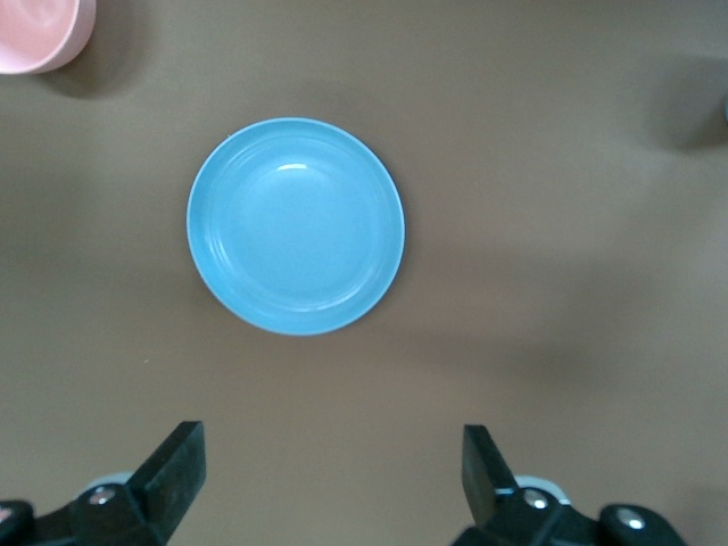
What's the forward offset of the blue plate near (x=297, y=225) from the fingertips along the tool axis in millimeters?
266
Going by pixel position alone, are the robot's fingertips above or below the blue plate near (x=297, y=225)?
below
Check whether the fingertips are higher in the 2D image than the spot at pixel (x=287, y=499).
yes
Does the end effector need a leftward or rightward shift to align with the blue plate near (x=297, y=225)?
left
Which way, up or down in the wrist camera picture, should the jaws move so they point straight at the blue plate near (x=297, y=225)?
up
